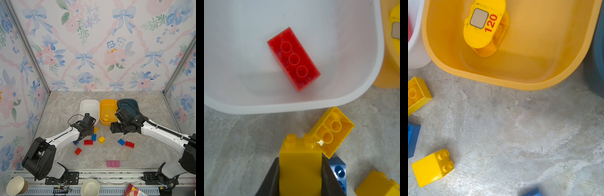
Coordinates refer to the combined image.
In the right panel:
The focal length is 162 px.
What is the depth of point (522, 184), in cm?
21.5
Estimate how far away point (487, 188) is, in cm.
22.6
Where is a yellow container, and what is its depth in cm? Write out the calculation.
Location: (518, 83)
Opposite edges: (422, 32), (593, 32)
Size in pixels = 593 − 422 = 171 px
True size ≈ 16.1 cm
Depth = focal length × true size ÷ size in pixels = 162 × 16.1 ÷ 171 = 15.3 cm
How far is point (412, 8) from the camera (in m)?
0.244
